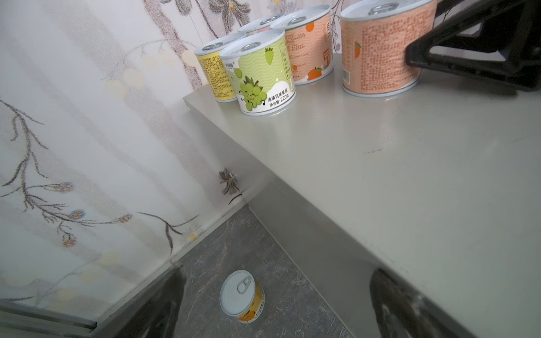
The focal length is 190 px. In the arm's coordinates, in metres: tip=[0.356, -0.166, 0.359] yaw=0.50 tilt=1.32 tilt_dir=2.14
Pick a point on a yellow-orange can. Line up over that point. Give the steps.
Yellow-orange can: pixel (241, 295)
Where the gripper would land: (276, 277)
Offset right in the image: about -0.149 m
Offset up in the image: about 0.084 m, after correcting for the viewing angle (in raw pixels, the point is below the landing spot)
Image right, in the arm's axes = (cos(yaw), sin(yaw)) = (cos(0.50), sin(0.50)) = (0.878, 0.479)
Image up, in the arm's axes = (-sin(yaw), cos(yaw)) = (-0.479, 0.878)
Move = offset right * image right + offset up * image up = -0.149 * (0.878, 0.479) + 0.084 * (-0.479, 0.878) = (-0.171, 0.002) m
Goal = tip + move = (0.356, -0.166) + (-0.171, 0.002) = (0.185, -0.164) m
Length of the move = sqrt((-0.171)^2 + 0.002^2) = 0.171 m
Already lined up (within 0.02 m)? 0.171 >= 0.02, so no
